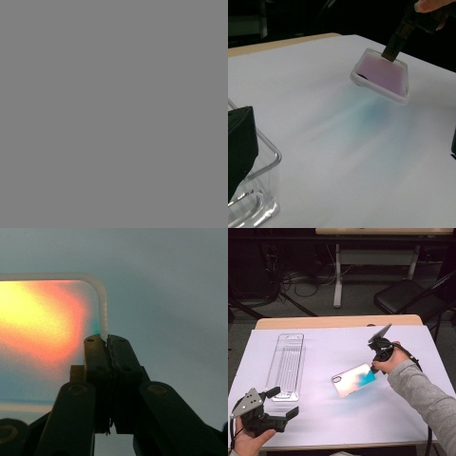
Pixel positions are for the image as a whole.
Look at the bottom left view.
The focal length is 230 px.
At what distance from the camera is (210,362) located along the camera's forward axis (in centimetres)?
17.8

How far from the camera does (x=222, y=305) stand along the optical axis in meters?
0.175

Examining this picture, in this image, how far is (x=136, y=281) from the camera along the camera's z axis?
6.94 inches

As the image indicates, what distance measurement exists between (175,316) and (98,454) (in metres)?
0.126

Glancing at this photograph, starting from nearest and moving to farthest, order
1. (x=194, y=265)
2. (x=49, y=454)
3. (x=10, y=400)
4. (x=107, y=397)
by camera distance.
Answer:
(x=49, y=454) → (x=107, y=397) → (x=10, y=400) → (x=194, y=265)

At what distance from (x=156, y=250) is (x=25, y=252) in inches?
4.09

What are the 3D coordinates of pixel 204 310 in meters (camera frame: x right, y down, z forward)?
(0.065, -0.024, 0.176)

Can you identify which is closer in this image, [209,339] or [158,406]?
[158,406]

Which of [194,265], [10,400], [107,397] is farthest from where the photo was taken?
[194,265]

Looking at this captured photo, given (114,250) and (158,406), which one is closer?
(158,406)

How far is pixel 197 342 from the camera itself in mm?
177

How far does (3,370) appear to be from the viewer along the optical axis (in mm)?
95

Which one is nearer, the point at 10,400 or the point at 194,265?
the point at 10,400

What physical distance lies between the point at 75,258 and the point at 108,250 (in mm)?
26

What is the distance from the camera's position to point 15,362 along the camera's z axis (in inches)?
3.74

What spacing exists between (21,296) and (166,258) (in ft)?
0.405

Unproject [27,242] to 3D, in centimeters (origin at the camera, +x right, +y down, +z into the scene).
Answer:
(-7.1, -8.2, 17.8)

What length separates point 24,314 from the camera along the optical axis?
0.090 metres

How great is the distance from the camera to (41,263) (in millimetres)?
178

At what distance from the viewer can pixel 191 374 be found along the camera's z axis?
0.588 feet

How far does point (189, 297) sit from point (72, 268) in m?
0.092

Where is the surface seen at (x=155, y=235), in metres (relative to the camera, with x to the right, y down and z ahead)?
(0.030, -0.079, 0.174)
